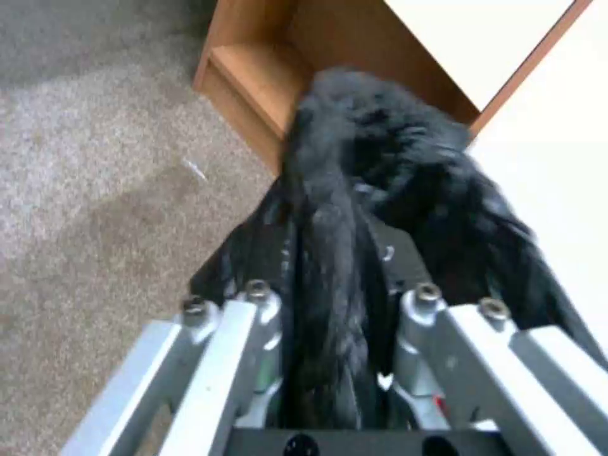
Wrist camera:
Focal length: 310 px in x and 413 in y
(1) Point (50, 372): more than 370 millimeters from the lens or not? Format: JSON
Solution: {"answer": false}
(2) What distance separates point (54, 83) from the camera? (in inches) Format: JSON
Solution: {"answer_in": 16}
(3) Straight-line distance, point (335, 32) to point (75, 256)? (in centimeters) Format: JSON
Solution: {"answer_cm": 63}
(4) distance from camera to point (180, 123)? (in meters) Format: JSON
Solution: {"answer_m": 0.49}
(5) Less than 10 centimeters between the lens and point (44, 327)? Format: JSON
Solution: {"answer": false}
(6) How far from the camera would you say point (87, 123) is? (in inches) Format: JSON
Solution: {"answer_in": 15}
